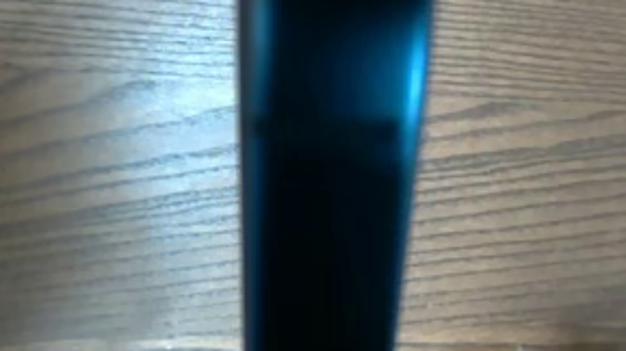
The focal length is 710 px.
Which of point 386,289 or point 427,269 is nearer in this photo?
point 386,289

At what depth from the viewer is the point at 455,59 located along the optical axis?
36.2cm

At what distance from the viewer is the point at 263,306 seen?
0.159ft

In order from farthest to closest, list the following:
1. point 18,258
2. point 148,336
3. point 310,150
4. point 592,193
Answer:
point 592,193 > point 148,336 > point 18,258 > point 310,150

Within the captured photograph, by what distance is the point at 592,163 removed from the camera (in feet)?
1.294

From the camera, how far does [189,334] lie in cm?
32.9

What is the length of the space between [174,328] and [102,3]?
0.494 ft

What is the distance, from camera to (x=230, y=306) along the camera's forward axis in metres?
0.334

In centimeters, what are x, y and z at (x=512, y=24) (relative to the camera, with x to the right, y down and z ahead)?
(10.3, -7.8, 37.1)

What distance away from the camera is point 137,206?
31.6 cm

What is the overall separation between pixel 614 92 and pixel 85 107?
0.920 feet

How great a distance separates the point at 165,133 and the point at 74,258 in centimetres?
6.9

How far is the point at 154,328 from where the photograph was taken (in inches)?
12.73

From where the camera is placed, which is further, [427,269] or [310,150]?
[427,269]

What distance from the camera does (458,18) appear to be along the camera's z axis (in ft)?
1.182

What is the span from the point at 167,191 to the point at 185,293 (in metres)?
0.049

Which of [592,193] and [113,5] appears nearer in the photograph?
[113,5]

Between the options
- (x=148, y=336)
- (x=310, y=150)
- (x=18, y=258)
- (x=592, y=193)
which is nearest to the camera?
(x=310, y=150)

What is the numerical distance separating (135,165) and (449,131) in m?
0.158

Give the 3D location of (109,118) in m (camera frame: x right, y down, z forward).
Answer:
(-0.091, -0.025, 0.309)

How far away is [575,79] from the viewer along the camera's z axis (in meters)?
0.386

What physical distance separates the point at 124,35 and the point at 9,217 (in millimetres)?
94

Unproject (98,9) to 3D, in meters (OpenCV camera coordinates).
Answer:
(-0.094, -0.072, 0.304)
